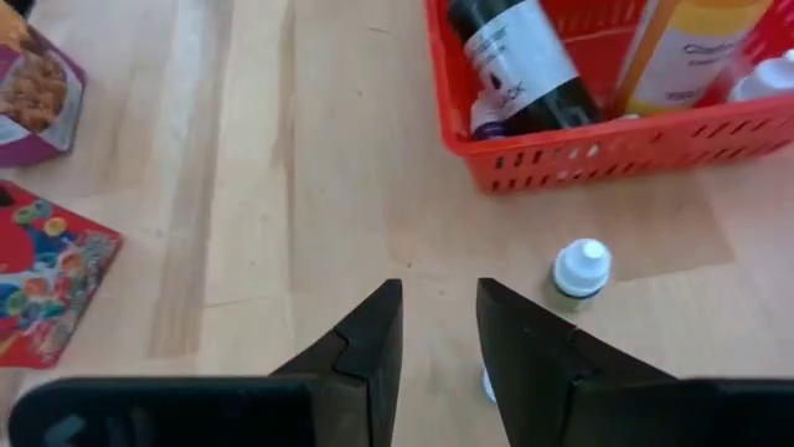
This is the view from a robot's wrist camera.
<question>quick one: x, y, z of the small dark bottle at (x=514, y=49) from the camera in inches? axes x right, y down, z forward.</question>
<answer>(1.8, -2.9, 6.5)</answer>
